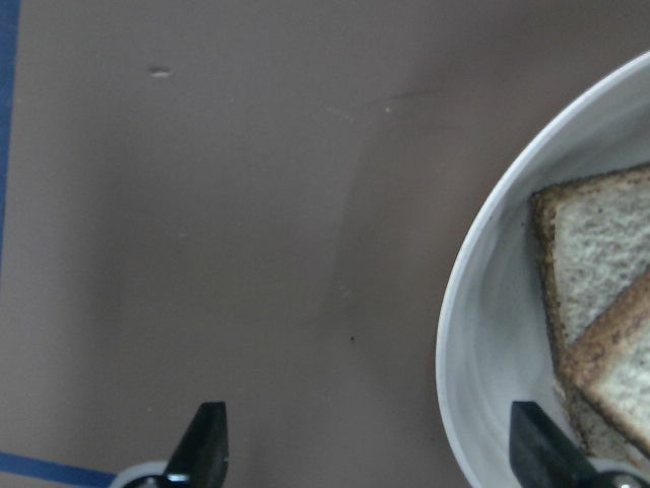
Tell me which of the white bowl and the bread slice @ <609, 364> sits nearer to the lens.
The bread slice.

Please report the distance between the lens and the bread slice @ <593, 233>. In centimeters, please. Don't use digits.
Fifteen centimetres.

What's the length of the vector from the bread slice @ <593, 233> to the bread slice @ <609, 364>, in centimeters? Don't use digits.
Four centimetres.

